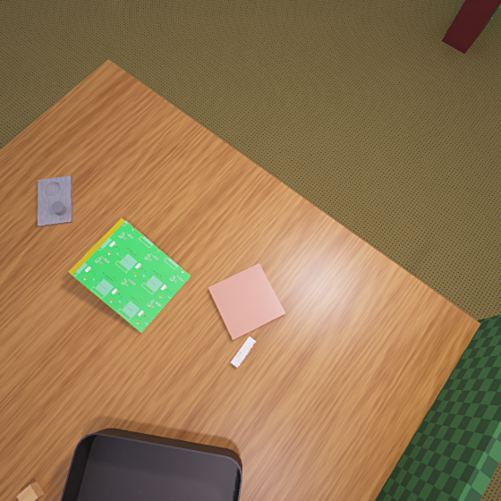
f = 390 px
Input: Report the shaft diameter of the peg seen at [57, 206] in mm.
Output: approximately 24 millimeters
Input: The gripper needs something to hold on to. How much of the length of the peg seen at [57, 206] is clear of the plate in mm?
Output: approximately 14 millimeters
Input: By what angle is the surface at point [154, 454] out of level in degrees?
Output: approximately 0 deg
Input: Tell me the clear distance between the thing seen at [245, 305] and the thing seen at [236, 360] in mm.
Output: approximately 7 millimeters
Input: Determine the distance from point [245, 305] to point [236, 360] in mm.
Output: approximately 96 millimeters
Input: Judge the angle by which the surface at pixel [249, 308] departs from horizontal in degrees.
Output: approximately 0 deg
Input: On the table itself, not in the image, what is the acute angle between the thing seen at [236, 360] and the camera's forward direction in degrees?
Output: approximately 33 deg
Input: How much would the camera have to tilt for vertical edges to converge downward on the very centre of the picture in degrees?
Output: approximately 19 deg
